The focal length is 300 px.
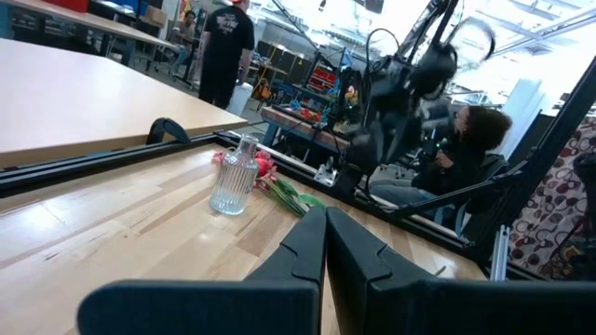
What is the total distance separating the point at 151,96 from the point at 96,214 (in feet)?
2.328

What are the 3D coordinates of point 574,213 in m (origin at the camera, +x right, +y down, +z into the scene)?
(2.270, 0.361, 2.469)

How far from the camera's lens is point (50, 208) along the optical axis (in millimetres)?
339

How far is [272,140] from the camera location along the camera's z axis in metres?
1.948

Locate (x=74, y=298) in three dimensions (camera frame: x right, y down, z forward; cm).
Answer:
(-19.3, 11.0, 25.6)

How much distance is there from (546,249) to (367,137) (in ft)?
9.626

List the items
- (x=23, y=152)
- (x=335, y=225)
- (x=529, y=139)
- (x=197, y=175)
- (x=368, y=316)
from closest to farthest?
1. (x=368, y=316)
2. (x=335, y=225)
3. (x=23, y=152)
4. (x=197, y=175)
5. (x=529, y=139)

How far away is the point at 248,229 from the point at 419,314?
442mm

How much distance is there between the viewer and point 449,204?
708mm

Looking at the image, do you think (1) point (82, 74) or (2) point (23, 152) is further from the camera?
(1) point (82, 74)

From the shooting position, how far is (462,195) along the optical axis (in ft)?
2.297

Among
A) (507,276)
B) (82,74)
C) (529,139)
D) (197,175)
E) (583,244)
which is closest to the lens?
(197,175)

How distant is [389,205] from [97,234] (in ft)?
2.193

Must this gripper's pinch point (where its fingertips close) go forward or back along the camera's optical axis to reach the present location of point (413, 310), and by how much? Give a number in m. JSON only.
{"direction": "back", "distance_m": 0.066}

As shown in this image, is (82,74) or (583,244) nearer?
(82,74)

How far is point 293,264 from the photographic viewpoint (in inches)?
2.54

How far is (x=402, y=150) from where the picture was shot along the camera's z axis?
515 mm

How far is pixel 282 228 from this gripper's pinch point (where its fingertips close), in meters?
0.413

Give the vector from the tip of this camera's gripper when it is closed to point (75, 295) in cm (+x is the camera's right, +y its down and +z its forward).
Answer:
(-20.4, 9.0, 14.9)

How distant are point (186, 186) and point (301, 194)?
23.9 cm

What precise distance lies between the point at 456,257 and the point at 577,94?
1.376 feet

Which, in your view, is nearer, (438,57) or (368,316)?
(368,316)

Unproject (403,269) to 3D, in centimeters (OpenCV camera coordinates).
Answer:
(2.2, 2.1, 6.3)

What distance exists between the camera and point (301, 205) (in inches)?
23.38

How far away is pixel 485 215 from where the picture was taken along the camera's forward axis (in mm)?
727

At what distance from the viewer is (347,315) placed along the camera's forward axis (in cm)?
7.6

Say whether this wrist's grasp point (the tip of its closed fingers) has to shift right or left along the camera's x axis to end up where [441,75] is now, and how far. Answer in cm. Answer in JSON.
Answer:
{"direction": "right", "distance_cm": 22.9}
